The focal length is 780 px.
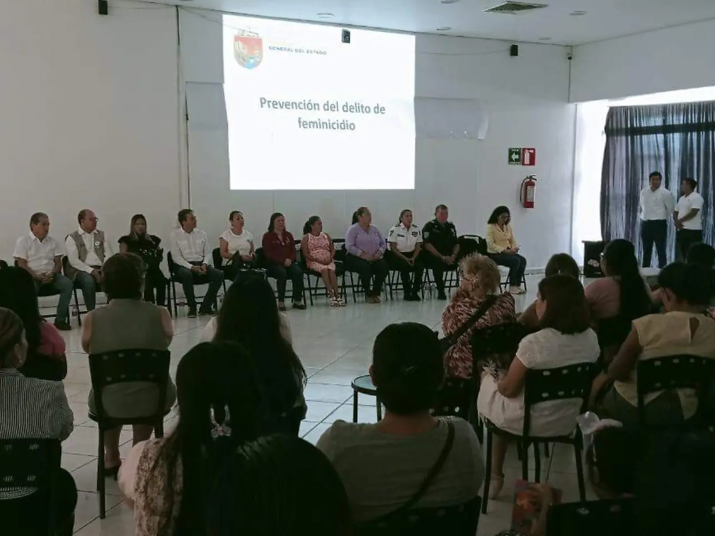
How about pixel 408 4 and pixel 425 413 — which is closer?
pixel 425 413

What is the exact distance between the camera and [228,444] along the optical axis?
5.68 feet

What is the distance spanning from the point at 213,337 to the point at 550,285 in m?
1.39

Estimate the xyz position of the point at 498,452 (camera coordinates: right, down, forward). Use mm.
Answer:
(658, 862, 3652)

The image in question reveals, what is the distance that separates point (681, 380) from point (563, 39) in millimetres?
9509

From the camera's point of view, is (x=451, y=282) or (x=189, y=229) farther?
(x=451, y=282)

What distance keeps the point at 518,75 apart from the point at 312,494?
1162 cm

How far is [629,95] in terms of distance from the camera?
11654mm

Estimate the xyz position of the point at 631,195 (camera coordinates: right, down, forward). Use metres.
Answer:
(4.33, -1.14, 12.37)

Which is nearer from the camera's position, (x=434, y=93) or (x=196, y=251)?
(x=196, y=251)

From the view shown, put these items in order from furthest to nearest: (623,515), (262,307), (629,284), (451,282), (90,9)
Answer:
(451,282) → (90,9) → (629,284) → (262,307) → (623,515)

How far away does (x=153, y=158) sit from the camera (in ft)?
30.4

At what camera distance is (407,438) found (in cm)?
194

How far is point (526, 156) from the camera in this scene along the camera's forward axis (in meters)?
12.2

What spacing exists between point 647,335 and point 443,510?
1.88m

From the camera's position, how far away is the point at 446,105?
11418 millimetres

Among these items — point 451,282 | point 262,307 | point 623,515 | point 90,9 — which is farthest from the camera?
point 451,282

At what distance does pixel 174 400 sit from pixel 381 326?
442 centimetres

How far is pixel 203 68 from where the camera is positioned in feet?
31.2

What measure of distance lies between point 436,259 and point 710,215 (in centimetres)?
432

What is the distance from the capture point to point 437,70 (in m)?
11.4

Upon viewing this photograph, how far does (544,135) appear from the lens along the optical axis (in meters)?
12.4

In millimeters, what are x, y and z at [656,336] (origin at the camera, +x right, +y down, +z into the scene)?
(1287, 294, 3373)
